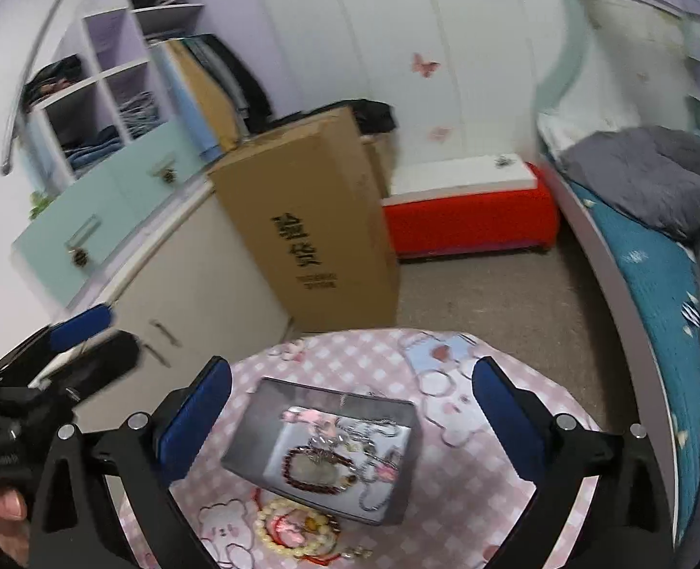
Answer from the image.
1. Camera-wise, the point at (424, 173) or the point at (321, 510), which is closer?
The point at (321, 510)
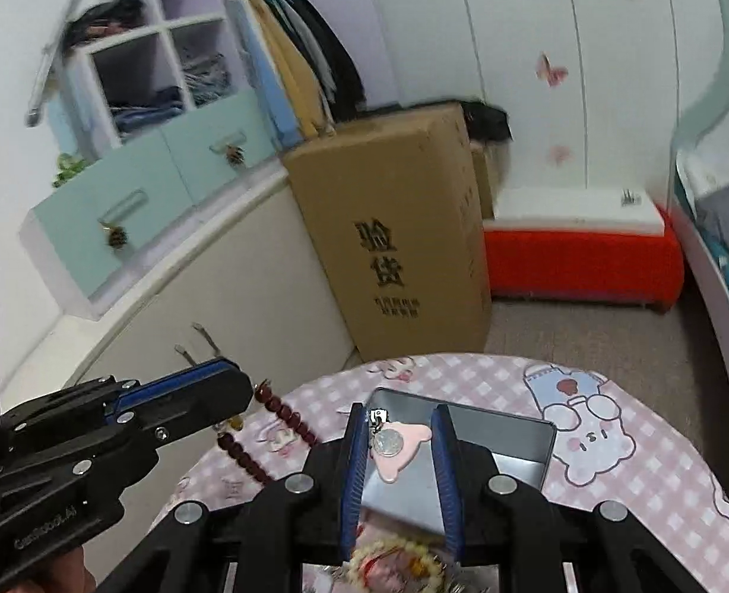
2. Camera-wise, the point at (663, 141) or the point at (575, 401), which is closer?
The point at (575, 401)
